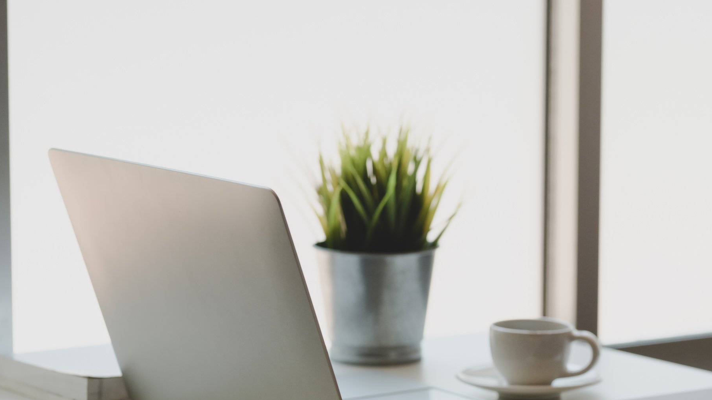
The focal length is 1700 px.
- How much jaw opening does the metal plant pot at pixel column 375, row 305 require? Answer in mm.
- 91 mm
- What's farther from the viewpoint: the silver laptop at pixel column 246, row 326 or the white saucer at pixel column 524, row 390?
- the white saucer
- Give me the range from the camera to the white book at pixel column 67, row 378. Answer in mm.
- 1238 mm
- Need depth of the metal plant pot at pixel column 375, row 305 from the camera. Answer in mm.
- 1378 mm
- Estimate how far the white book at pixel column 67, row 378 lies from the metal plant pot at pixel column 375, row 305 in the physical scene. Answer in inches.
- 10.1 in
